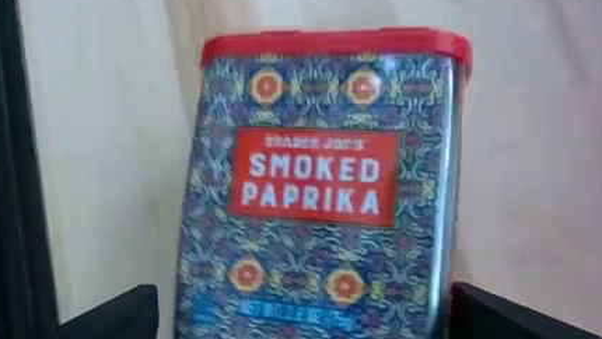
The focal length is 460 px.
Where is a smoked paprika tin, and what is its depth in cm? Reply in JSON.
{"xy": [324, 212], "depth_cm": 10.0}
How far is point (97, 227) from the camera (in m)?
0.166
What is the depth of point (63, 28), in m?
0.179
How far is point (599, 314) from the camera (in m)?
0.125
